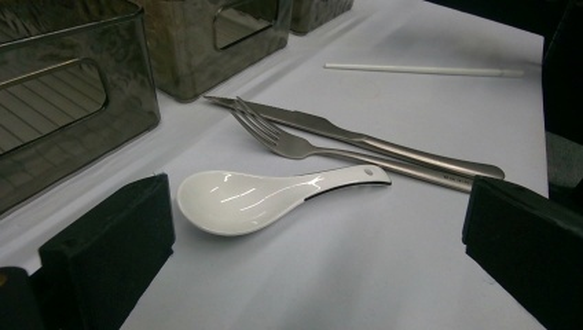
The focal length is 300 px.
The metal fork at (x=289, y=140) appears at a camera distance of 8 inches.
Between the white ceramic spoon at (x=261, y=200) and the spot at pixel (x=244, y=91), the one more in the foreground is the white ceramic spoon at (x=261, y=200).
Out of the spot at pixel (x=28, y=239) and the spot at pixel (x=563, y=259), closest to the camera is the spot at pixel (x=563, y=259).
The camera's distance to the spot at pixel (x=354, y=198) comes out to 7 inches.
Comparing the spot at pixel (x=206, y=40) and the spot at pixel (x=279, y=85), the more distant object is the spot at pixel (x=279, y=85).
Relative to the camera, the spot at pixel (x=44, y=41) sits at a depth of 5 inches.
